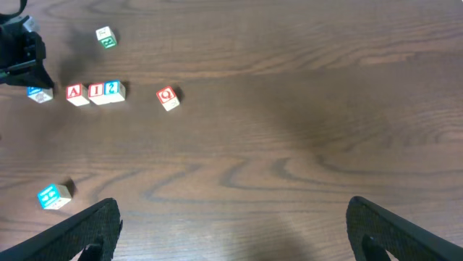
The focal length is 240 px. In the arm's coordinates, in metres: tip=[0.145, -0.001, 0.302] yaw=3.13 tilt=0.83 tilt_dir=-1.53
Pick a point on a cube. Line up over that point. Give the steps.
Cube: at (53, 196)
Spot straight below the gripper: (241, 224)
Offset right in the image ~ -0.310 m
Offset up in the image ~ 0.039 m
Image right, in the arm's axes = (cos(yaw), sin(yaw)) = (cos(3.13), sin(3.13)) = (-1.000, 0.012)
Image up, in the arm's axes = (-sin(yaw), cos(yaw)) = (-0.012, -1.000)
Move = offset right * image right + offset up * image up = -0.310 * (-1.000, 0.012) + 0.039 * (-0.012, -1.000) = (0.310, -0.043) m
Goal = tip + move = (0.145, -0.001) + (0.310, -0.043) = (0.455, -0.044) m
Length of the move = sqrt(0.310**2 + (-0.043)**2) = 0.313 m
Already lined up (within 0.02 m)? 0.313 >= 0.02, so no
